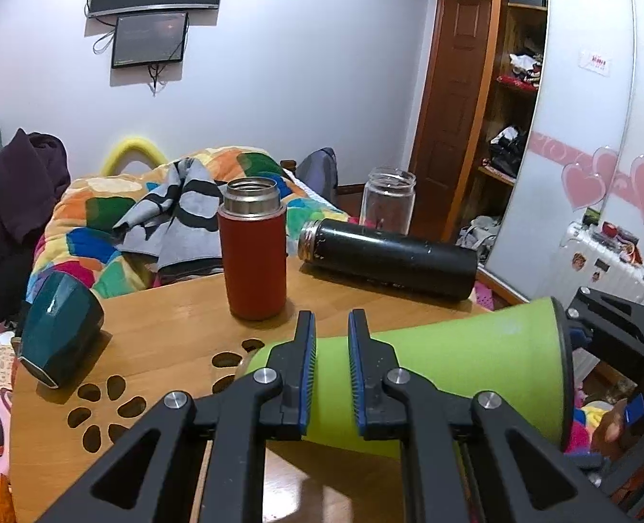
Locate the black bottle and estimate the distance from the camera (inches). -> column 391, row 259, 12.8in
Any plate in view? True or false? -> False.
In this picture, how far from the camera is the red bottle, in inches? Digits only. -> 9.6
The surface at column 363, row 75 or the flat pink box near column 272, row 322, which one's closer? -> Not in frame.
